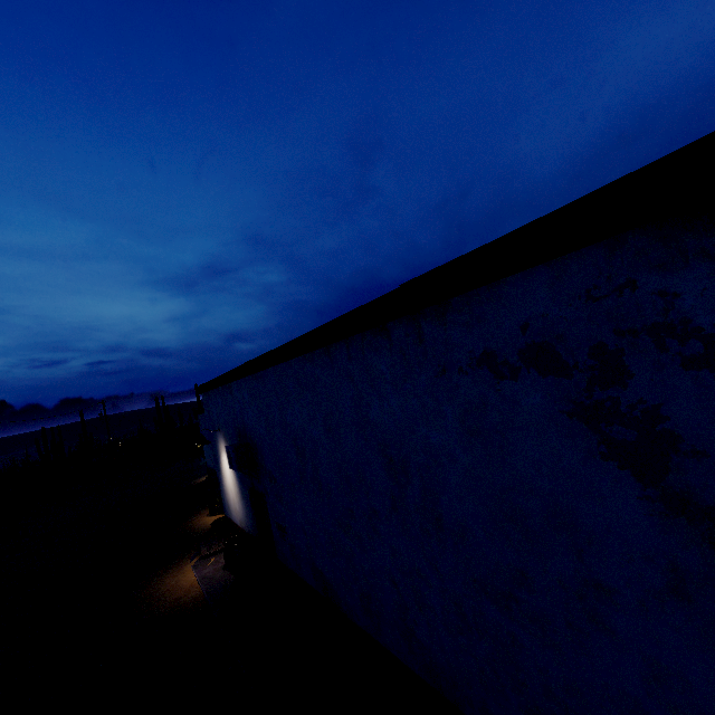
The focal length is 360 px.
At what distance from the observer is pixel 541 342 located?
2.42 metres

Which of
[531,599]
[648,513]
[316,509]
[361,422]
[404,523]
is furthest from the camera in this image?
[316,509]

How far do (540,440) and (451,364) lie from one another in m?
0.90

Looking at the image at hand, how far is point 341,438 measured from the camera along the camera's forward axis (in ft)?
15.7

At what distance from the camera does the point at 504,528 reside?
2883 mm

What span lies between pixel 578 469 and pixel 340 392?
113 inches

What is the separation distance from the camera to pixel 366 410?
4211 millimetres

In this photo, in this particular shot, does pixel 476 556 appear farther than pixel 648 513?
Yes

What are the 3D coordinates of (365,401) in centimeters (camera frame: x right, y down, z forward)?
(10, 52, 420)

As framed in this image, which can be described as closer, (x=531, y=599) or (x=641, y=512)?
(x=641, y=512)

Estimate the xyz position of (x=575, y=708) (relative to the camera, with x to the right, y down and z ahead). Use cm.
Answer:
(159, 256, 261)

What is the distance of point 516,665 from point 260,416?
5.64 m

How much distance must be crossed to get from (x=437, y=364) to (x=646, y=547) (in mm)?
1816

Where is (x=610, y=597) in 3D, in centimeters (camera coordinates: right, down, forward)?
(163, 154, 230)

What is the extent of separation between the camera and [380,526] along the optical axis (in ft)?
14.3

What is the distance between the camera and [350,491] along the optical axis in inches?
189

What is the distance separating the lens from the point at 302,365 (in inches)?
214

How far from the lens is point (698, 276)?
5.72 feet

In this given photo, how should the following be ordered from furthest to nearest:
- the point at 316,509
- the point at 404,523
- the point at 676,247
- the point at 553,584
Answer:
1. the point at 316,509
2. the point at 404,523
3. the point at 553,584
4. the point at 676,247

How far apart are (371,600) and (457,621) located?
1.65 meters

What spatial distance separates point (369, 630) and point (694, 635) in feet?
13.5

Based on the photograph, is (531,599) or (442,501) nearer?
(531,599)

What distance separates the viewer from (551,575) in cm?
261
